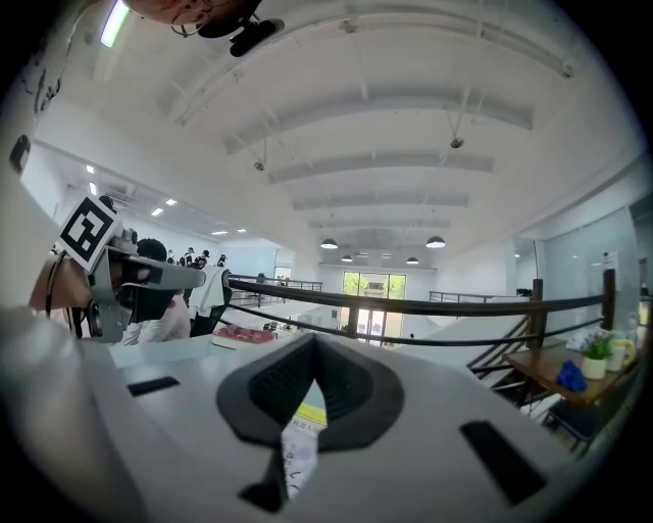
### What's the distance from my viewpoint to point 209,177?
about 247.4 centimetres

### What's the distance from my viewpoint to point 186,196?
about 213.6 centimetres

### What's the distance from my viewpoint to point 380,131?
about 225.3 centimetres

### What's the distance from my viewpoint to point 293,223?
about 529.1 centimetres

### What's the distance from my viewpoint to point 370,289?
about 588.9 centimetres

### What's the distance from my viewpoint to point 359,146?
about 271.9 centimetres

